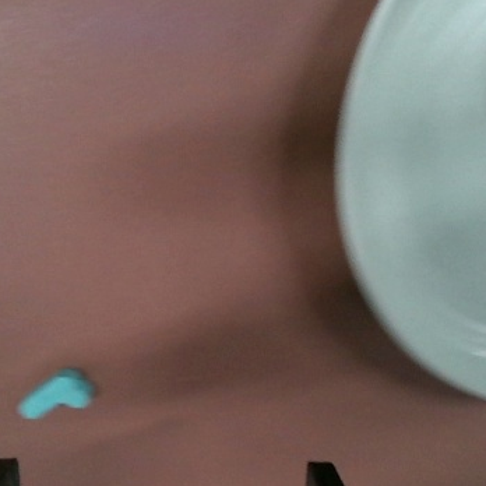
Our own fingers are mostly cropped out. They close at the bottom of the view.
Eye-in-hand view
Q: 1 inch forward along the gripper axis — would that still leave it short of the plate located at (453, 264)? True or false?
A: true
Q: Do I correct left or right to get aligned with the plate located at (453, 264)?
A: right
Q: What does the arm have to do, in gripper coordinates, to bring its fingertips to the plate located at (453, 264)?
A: 108 mm to the right, then 61 mm up, then 50 mm forward
